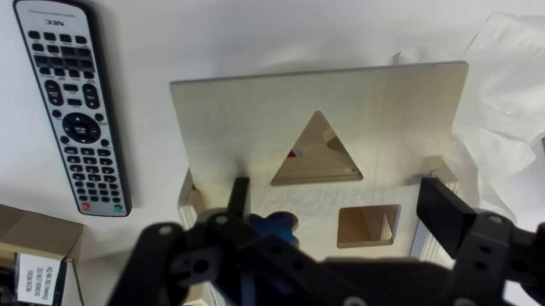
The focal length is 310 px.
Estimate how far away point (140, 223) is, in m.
0.357
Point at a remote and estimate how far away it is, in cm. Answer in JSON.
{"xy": [57, 24], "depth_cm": 21.7}
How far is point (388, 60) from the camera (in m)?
0.261
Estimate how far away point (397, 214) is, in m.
0.180
